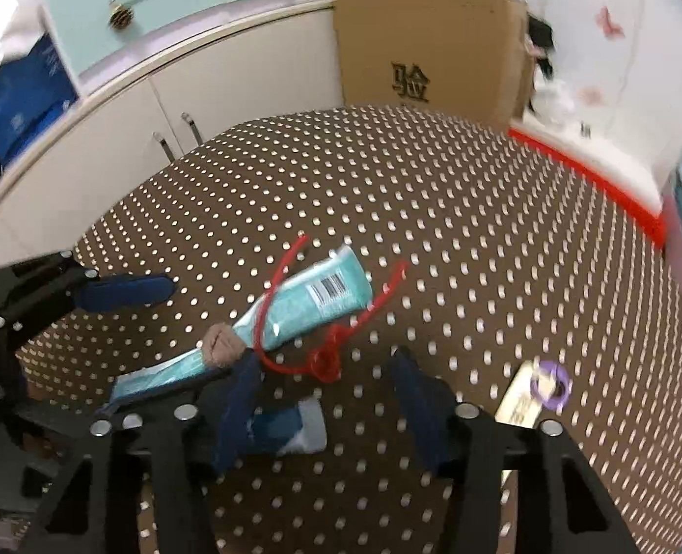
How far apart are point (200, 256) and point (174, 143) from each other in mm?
489

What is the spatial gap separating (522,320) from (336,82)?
0.857 m

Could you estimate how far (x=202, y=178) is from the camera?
21.4 centimetres

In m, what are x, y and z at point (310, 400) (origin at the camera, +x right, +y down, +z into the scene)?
(-0.012, 0.050, 0.115)

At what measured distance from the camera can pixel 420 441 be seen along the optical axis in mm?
73

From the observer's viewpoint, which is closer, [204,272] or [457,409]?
[457,409]

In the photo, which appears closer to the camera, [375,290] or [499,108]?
[375,290]

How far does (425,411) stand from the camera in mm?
75

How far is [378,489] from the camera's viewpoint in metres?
0.095

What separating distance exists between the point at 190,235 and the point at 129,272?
5.1 centimetres

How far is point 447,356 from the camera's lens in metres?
0.123

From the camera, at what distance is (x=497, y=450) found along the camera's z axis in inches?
2.18

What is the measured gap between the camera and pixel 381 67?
0.635 meters

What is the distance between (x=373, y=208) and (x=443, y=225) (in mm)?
42

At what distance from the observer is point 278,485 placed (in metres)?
0.098

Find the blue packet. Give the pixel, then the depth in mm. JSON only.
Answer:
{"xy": [293, 429], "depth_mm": 106}

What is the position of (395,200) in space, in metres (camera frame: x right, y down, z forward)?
(0.033, -0.046, 0.177)

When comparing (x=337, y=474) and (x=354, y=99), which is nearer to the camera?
(x=337, y=474)
